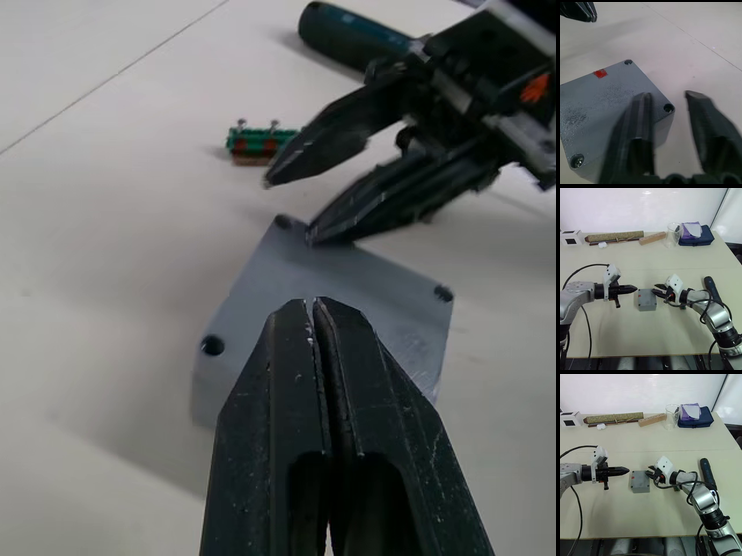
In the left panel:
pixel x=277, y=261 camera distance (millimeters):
164
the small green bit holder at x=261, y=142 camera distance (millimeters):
278
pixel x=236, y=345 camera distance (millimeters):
142
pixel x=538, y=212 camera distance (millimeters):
321
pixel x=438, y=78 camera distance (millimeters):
170
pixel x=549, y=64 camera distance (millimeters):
162
